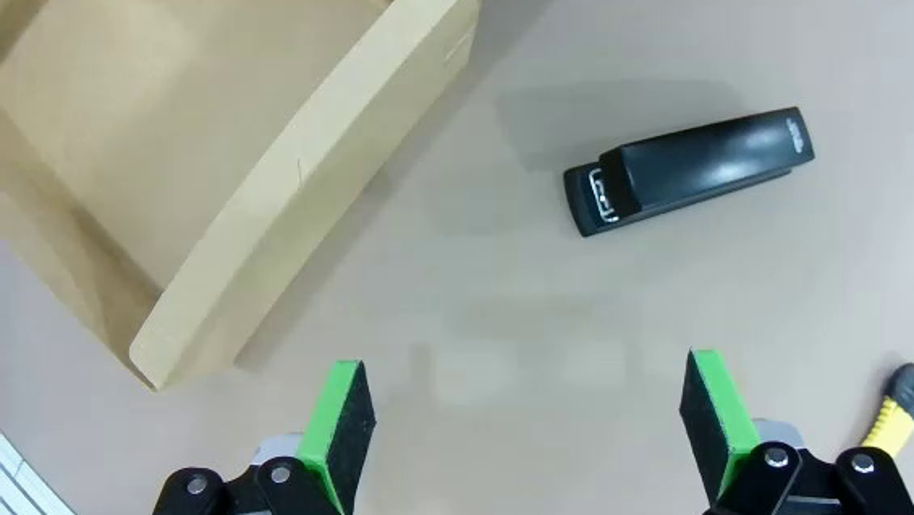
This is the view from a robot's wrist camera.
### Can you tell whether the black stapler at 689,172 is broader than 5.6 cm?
no

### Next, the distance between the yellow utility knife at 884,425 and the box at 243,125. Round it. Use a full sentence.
A straight line from the yellow utility knife at 884,425 to the box at 243,125 would be 37 cm long.

